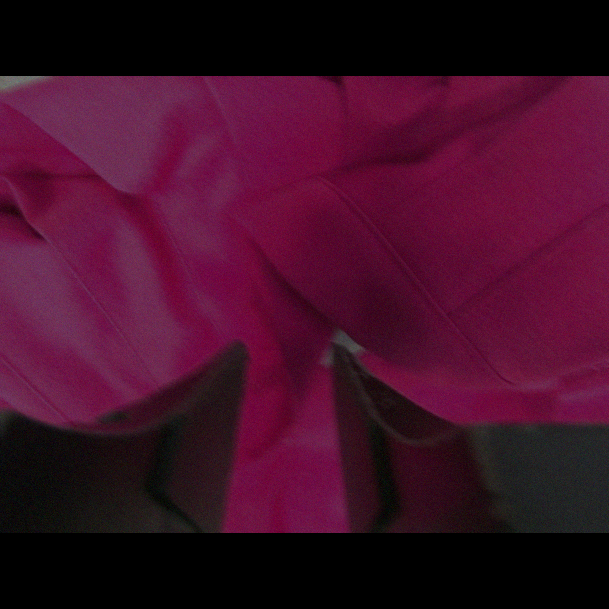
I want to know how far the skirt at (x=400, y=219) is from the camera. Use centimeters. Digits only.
12.8

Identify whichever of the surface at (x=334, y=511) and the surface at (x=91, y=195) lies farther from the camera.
surface at (x=334, y=511)

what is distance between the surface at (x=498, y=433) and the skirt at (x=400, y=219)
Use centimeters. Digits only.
10.5

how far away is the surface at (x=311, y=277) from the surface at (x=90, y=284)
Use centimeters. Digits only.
9.6

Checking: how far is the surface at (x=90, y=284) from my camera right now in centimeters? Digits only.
15.7

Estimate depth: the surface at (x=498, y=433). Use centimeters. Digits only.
3.3

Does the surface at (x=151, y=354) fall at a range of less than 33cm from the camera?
yes

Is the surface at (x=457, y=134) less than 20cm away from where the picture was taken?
yes

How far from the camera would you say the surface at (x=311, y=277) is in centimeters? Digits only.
13.6

